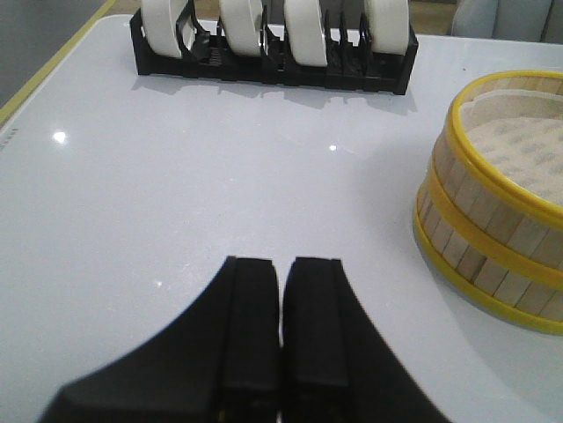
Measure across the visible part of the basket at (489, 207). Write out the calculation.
Real size ≈ 19.9 cm
Edge pixels: (488, 76), (488, 308)
Size in pixels = 308 - 76 = 232 px
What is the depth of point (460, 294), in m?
0.395
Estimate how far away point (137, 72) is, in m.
0.658
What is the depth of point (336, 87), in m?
0.655
